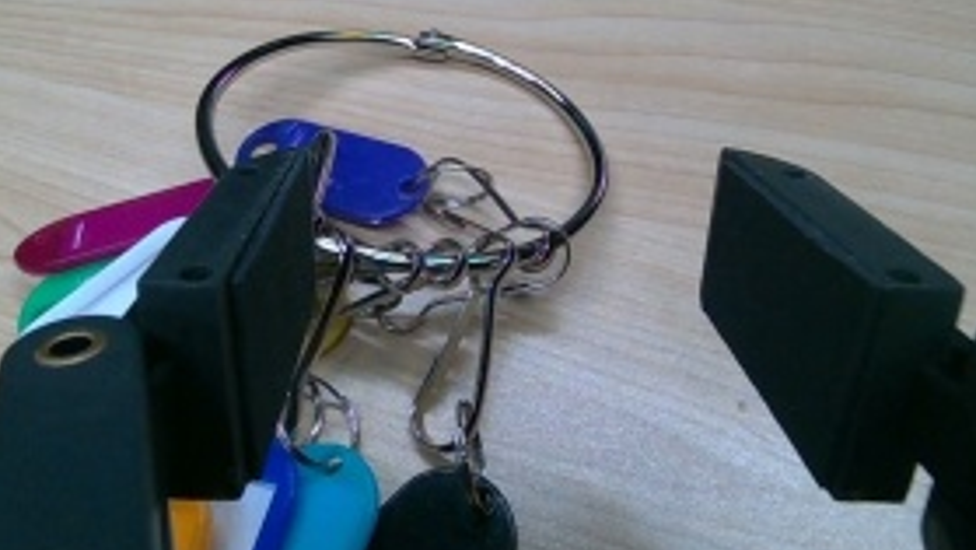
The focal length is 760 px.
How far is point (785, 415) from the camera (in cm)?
8.5
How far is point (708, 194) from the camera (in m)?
0.169
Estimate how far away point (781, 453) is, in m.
0.130
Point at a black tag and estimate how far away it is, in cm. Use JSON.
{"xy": [442, 544], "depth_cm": 11.7}
